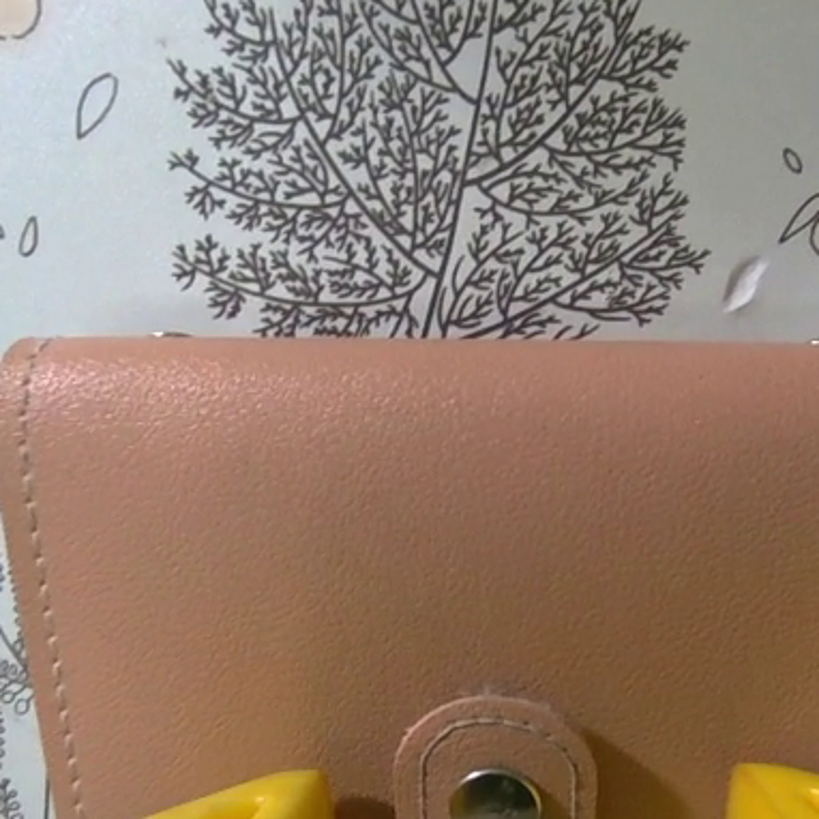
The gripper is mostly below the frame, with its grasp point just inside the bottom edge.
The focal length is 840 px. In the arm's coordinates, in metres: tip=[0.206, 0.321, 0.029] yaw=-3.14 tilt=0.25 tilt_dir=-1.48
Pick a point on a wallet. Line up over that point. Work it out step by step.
Wallet: pixel (517, 586)
Going straight down, the gripper lands at: (531, 807)
Error right in the picture ≈ -0.002 m
Error up in the picture ≈ 0.026 m
Picture right, in the arm's axes = (cos(yaw), sin(yaw)) = (cos(-3.14), sin(-3.14)) = (-1.000, -0.002)
Picture up, in the arm's axes = (-sin(yaw), cos(yaw)) = (0.002, -1.000)
Move = error right × picture right + error up × picture up = -0.002 × (-1.000, -0.002) + 0.026 × (0.002, -1.000) = (0.002, -0.026) m
Target = tip + move = (0.206, 0.321) + (0.002, -0.026) = (0.208, 0.295) m
Distance to move = √(0.002² + (-0.026)²) = 0.026 m
Lined up before the move (within 0.02 m)? 0.026 ≥ 0.02, so no
